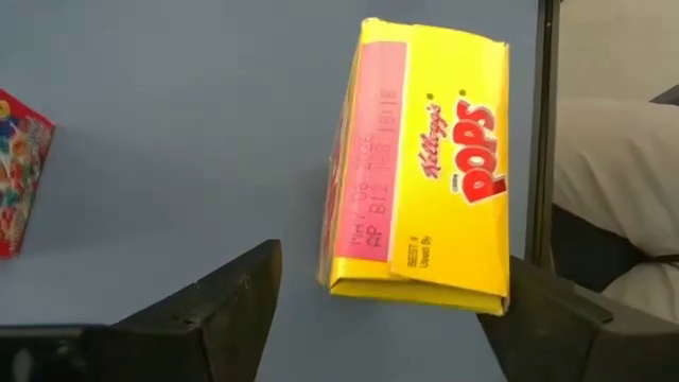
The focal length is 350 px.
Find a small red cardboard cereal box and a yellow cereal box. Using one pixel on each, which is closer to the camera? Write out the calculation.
Small red cardboard cereal box: pixel (27, 128), depth: about 16.8 cm
Yellow cereal box: pixel (416, 248), depth: about 7.4 cm
Compare the depths: 7.4 < 16.8
Closer to the camera: yellow cereal box
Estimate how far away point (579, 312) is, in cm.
6.2
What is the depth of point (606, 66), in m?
1.30
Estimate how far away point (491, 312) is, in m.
0.08
